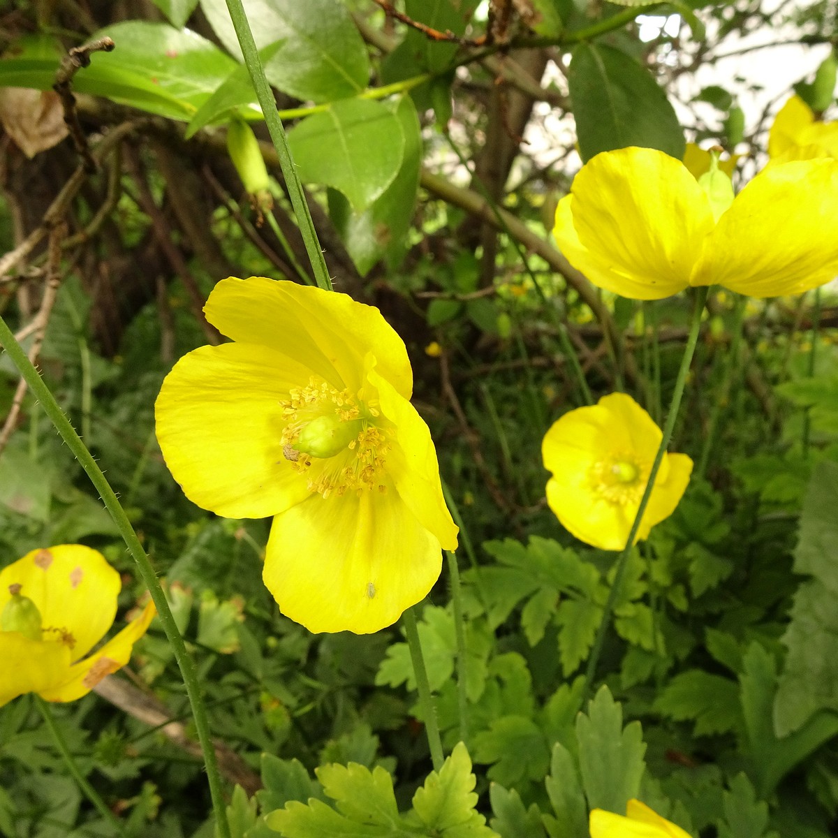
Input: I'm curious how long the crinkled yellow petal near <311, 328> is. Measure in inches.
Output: It's 1.6 inches long.
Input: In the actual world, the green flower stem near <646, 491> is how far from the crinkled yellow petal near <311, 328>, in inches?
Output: Just about 3.3 inches.
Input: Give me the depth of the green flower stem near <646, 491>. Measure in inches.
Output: It's about 7.2 inches away.
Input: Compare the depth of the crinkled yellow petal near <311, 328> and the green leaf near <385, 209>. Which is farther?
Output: The green leaf.
